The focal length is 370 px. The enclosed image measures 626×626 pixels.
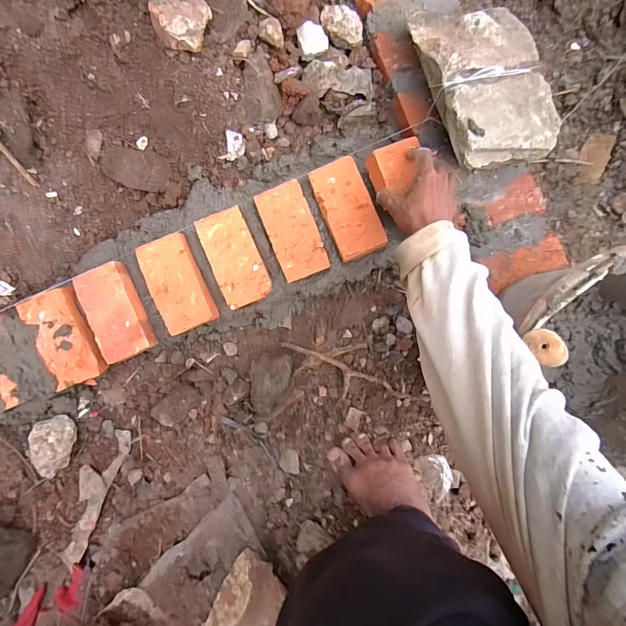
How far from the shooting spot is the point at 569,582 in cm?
19.5

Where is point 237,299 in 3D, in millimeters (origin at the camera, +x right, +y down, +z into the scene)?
(-124, -23, 591)

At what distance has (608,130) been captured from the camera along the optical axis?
0.68 meters

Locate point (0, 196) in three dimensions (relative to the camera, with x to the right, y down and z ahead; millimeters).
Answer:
(-507, -190, 552)

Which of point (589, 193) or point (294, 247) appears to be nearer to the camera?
point (294, 247)

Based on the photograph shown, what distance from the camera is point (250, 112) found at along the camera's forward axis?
1.845 feet

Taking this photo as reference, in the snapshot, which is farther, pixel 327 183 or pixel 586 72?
pixel 586 72

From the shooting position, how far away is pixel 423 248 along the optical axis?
42.7cm

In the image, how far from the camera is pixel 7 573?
0.61 metres

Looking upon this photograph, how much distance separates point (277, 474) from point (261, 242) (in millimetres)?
378

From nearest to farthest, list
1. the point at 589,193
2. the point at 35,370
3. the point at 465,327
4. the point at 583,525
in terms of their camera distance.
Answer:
the point at 583,525, the point at 465,327, the point at 35,370, the point at 589,193

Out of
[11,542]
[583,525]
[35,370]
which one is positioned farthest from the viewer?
[11,542]

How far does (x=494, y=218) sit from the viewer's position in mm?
611

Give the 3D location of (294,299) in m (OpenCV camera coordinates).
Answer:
(-0.036, -0.025, 0.662)

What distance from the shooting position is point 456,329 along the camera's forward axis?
34.9 centimetres

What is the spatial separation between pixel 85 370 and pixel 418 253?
54.6 centimetres

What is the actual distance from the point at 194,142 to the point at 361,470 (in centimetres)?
56.9

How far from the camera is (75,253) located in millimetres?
621

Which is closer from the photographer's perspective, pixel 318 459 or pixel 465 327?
pixel 465 327

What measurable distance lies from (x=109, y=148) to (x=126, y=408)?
1.486ft

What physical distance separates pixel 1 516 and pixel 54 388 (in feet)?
0.97

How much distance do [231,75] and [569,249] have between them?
683 millimetres

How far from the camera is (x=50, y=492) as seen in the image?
0.67 meters
